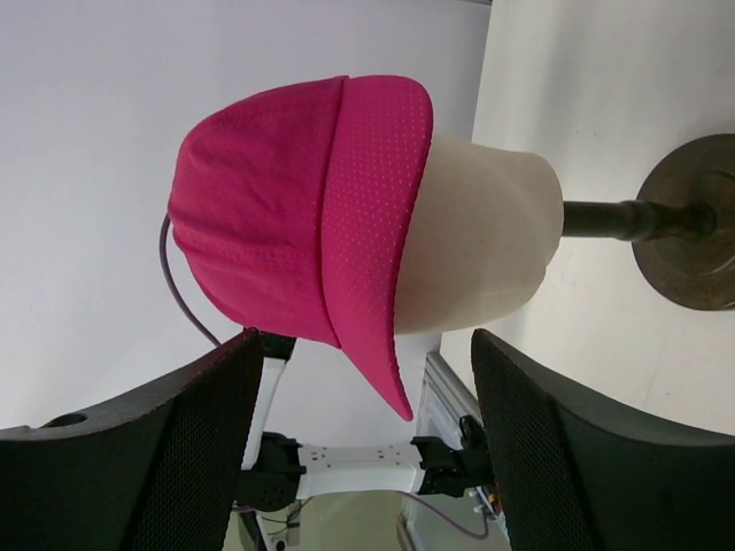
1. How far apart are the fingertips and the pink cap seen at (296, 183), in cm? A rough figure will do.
9
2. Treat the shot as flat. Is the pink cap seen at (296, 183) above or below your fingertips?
above
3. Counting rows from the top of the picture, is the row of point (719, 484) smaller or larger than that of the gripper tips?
larger
